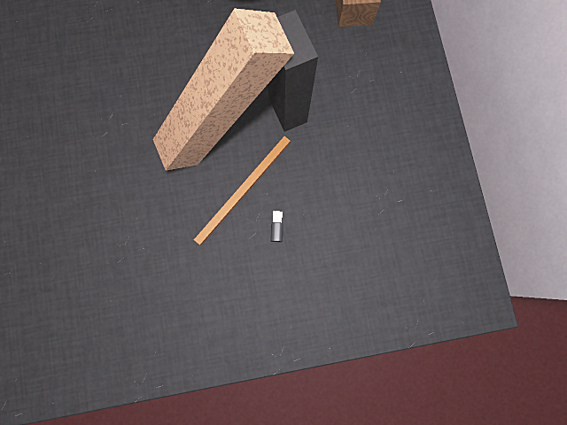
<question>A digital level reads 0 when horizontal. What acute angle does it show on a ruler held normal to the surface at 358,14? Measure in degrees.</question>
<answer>0 degrees</answer>
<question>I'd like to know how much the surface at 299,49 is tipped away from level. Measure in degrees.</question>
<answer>0 degrees</answer>
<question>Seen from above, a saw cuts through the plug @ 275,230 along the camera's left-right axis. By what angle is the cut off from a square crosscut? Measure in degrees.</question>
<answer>0 degrees</answer>
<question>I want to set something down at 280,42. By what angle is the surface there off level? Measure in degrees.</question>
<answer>36 degrees</answer>
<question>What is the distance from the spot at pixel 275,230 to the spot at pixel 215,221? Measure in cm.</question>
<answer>8.0 centimeters</answer>
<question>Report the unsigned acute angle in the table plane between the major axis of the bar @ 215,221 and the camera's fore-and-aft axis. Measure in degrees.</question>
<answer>38 degrees</answer>
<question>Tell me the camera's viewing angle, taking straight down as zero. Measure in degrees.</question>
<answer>9 degrees</answer>
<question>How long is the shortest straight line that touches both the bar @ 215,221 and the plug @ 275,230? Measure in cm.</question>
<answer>4.5 centimeters</answer>
